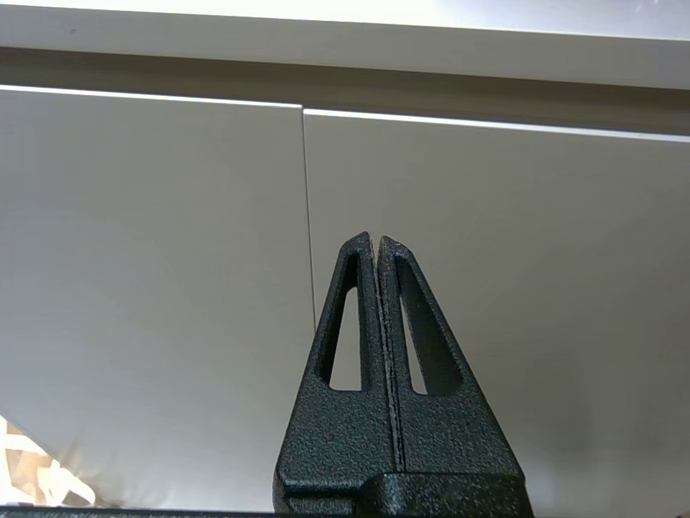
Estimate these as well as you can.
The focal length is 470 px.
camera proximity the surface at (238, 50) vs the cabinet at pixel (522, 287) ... the surface at (238, 50)
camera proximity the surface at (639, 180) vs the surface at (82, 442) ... the surface at (639, 180)
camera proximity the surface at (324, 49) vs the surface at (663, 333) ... the surface at (324, 49)
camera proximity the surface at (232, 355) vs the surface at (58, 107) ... the surface at (58, 107)
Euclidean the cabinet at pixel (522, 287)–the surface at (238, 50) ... 24.9 centimetres
